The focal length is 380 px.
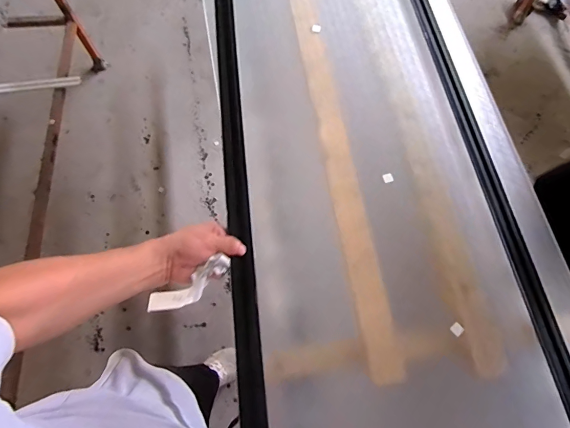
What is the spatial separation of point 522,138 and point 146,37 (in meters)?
1.884

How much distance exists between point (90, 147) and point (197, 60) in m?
0.689

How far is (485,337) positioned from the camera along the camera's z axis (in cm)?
64.3

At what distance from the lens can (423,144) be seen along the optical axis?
77.5cm

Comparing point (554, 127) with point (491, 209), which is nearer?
point (491, 209)

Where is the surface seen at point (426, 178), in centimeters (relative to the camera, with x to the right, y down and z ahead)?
(28.3, -7.0, 75.8)

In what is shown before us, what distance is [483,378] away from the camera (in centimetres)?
62.8

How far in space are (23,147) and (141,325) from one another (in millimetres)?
986

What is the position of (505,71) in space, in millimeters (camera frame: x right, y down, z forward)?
(1063, -686, 1835)

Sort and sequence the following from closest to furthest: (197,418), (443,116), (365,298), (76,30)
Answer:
(197,418)
(365,298)
(443,116)
(76,30)

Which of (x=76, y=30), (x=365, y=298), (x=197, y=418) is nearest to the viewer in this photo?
(x=197, y=418)

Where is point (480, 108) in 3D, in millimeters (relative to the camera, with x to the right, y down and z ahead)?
(405, -218, 788)

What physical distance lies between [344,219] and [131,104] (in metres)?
1.452

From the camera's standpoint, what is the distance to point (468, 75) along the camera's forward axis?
0.826 meters

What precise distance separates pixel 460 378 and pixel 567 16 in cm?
214.9

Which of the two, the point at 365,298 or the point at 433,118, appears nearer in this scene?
the point at 365,298

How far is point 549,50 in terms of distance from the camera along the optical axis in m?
1.993

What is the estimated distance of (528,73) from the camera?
5.815ft

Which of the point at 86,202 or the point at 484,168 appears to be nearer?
the point at 484,168

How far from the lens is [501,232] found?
0.707 meters

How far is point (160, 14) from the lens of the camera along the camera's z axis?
1942 millimetres

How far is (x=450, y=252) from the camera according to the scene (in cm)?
71.4

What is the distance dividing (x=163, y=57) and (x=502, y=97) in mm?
1682
